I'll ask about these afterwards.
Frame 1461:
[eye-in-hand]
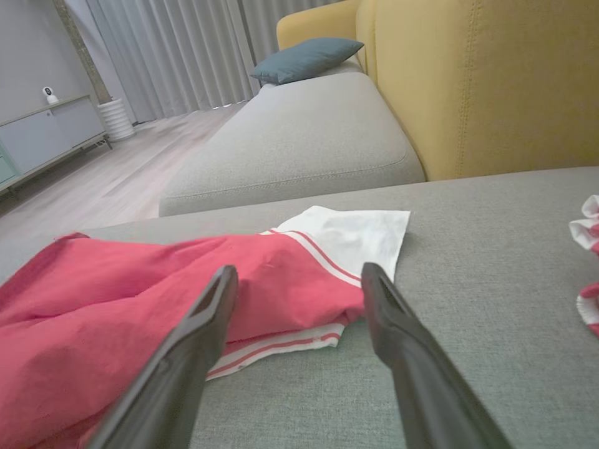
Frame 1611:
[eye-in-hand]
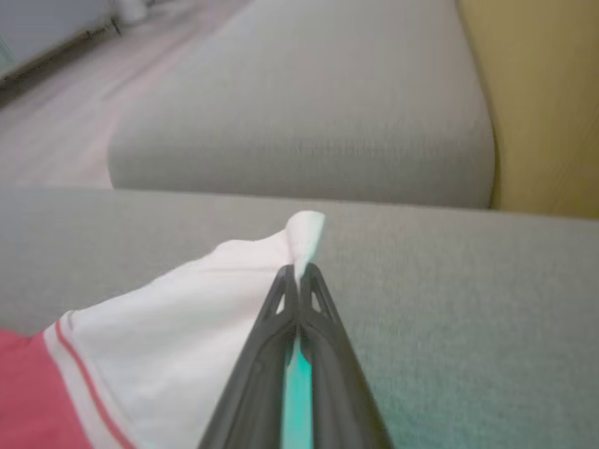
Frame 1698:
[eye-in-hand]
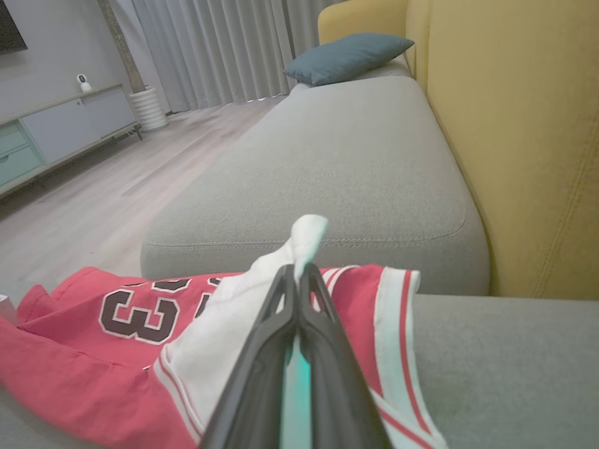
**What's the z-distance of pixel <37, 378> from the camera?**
0.20 meters

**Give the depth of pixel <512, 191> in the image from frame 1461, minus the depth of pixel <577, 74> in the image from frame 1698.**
0.08 meters

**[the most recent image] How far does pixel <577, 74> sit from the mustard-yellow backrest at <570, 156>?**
0.07 meters

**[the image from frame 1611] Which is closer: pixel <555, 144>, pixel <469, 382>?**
Pixel <469, 382>

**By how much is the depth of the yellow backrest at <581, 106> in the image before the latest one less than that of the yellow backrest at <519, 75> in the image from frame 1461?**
0.16 meters

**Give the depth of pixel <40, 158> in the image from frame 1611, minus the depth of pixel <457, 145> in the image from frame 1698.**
0.62 meters

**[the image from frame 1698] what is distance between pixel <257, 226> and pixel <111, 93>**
2.85 meters

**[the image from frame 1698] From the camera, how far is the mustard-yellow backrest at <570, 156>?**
0.28 meters

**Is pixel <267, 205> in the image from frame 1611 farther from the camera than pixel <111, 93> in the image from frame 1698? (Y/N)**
N

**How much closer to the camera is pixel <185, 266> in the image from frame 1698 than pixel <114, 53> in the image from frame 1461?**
3.08 meters

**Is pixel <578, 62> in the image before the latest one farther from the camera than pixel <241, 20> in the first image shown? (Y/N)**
N

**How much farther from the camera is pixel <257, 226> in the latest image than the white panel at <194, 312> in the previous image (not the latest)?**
0.30 meters

